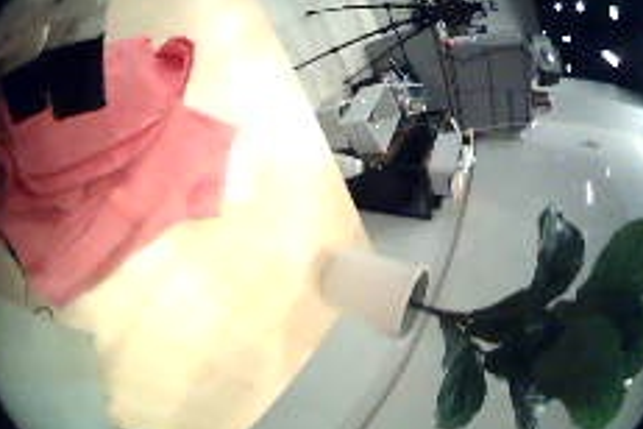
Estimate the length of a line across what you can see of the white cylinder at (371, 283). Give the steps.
True size ~ 13.5 cm
Edge pixels: (359, 314), (383, 257)
Apparent size = sqrt((383 - 359)**2 + (314 - 257)**2) = 62 px
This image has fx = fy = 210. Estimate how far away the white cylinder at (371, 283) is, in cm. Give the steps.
Depth = focal length * true size / apparent size = 210 * 13.5 / 62 = 45.7 cm
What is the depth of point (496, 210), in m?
1.056
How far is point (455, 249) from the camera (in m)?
1.026
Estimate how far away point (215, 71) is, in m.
0.269
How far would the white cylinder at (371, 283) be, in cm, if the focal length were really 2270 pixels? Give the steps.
Depth = focal length * true size / apparent size = 2270 * 13.5 / 62 = 494.3 cm
